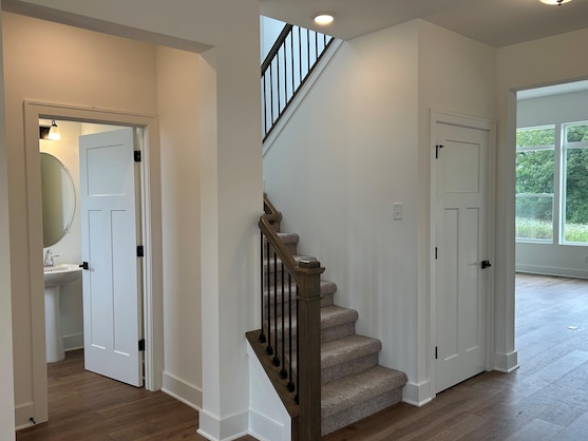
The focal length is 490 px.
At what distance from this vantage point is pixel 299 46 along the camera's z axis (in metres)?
4.81

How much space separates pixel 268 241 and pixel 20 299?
5.60ft

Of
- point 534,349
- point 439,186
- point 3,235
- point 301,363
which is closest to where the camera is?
point 3,235

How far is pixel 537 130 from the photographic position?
922 centimetres

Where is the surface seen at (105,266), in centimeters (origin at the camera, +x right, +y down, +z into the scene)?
(-159, 39, 414)

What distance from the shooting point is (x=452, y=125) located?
3790 millimetres

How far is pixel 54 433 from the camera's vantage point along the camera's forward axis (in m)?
3.18

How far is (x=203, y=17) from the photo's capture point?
9.24 feet

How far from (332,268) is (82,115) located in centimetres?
224

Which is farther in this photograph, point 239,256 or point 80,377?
point 80,377

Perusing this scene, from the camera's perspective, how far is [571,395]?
3.70 metres

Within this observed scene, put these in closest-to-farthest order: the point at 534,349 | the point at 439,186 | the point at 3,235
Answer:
the point at 3,235 < the point at 439,186 < the point at 534,349

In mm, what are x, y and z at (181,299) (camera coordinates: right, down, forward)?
(-849, 591, 3702)

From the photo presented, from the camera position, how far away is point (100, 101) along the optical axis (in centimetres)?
358

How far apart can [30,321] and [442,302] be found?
2.94 m

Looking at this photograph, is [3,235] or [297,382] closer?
[3,235]

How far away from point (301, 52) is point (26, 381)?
3.62 m

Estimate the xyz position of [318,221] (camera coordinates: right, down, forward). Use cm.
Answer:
(21, 0, 420)

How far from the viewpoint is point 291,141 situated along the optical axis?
14.4ft

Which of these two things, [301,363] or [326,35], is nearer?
[301,363]

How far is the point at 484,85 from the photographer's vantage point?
4085 millimetres

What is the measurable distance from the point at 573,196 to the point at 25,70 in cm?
882

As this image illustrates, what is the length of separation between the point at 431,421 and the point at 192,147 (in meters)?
2.49
